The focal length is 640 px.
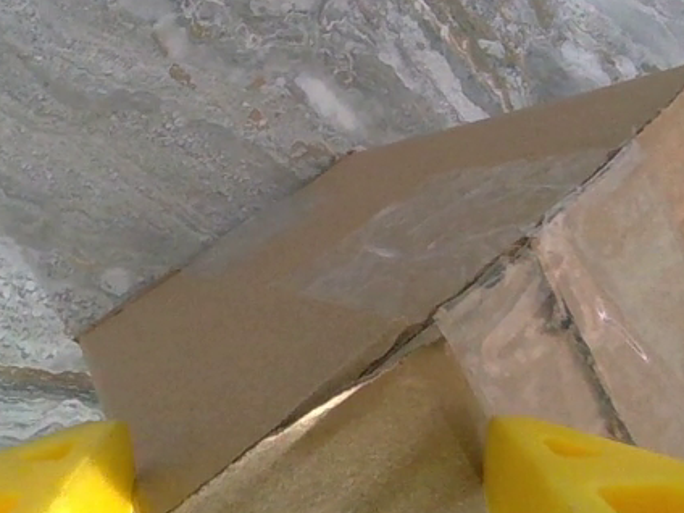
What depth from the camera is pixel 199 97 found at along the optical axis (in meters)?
0.243

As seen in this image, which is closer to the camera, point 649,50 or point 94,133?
point 94,133

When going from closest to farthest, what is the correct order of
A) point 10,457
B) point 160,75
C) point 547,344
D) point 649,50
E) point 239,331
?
1. point 10,457
2. point 547,344
3. point 239,331
4. point 160,75
5. point 649,50

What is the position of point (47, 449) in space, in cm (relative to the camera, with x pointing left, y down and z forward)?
(3.8, 2.5, 8.0)

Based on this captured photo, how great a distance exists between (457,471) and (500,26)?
266 mm

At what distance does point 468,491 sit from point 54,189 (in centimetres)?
18.0

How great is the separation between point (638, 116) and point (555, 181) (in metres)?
0.022

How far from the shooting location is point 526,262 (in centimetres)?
10.0

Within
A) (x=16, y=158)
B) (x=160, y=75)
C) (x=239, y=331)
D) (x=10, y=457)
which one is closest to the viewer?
(x=10, y=457)

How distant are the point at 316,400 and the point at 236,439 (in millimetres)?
13

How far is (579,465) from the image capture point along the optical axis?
7.6 cm

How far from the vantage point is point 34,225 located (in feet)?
0.708

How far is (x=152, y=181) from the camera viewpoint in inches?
9.23

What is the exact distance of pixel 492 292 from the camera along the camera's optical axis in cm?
9.7

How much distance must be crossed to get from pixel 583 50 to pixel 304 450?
1.031 ft

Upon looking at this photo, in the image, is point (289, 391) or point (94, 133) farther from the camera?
point (94, 133)

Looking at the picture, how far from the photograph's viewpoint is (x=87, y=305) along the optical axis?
22.5 cm

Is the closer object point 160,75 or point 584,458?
point 584,458

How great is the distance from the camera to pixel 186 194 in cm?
24.1

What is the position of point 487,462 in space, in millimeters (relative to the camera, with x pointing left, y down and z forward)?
(-21, 30, 95)

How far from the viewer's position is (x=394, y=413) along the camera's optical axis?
9.5 cm

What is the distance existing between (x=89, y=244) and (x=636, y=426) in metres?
0.184

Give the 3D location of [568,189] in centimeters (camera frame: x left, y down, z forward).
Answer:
(-3.7, -1.1, 10.6)
